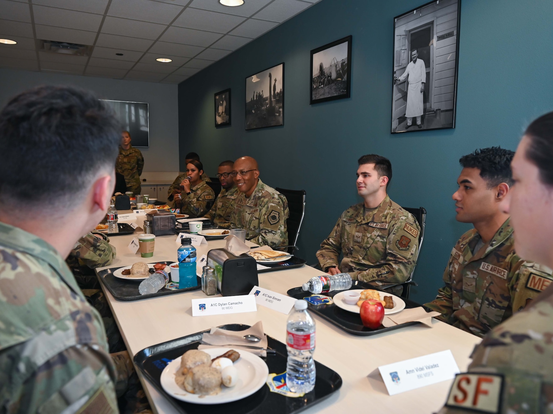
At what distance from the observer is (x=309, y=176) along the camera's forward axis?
4.04 meters

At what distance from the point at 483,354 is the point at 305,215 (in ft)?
11.8

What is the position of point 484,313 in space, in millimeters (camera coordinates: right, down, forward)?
(796, 409, 1488)

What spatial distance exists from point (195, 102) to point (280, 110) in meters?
3.00

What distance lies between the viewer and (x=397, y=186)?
303 cm

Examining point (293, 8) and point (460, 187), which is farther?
point (293, 8)

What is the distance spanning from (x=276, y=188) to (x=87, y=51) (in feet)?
11.6

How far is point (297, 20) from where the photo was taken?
13.4ft

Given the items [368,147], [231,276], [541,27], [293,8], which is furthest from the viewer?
[293,8]

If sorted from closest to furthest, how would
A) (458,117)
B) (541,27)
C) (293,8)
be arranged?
(541,27)
(458,117)
(293,8)

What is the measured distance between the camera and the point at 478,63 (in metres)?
2.38

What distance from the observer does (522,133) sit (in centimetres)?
68

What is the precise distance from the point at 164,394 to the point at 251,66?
4.70 meters

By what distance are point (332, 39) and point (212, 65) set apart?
308 centimetres

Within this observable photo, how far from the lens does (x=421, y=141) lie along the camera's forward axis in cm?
279

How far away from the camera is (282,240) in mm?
3061

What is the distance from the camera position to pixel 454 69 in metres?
2.50

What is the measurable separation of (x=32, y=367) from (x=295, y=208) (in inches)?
112

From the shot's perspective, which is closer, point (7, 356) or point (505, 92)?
point (7, 356)

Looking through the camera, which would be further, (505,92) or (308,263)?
(308,263)

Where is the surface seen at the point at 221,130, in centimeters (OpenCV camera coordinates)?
(-87, -119, 604)

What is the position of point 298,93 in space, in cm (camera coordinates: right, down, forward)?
(24, -121, 414)

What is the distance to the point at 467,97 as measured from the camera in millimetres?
2451
